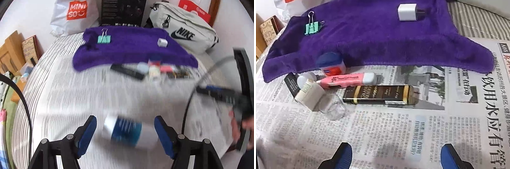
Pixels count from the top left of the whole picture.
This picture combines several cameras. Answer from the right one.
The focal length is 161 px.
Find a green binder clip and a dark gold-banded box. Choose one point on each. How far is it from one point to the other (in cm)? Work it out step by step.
Green binder clip: pixel (312, 27), depth ≈ 29.4 cm
Dark gold-banded box: pixel (380, 94), depth ≈ 17.0 cm
Difference across the image ≈ 23.5 cm
Depth difference = 29.4 - 17.0 = 12.4 cm
Distance = √(difference across the image² + depth difference²) = √(23.5² + 12.4²) = 26.6 cm
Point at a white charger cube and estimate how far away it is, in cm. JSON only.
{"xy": [408, 12], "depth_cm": 23.0}
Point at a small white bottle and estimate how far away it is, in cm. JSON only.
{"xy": [303, 80], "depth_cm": 19.2}
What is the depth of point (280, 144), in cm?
16.6
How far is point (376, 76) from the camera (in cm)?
19.8
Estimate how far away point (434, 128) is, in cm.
14.7
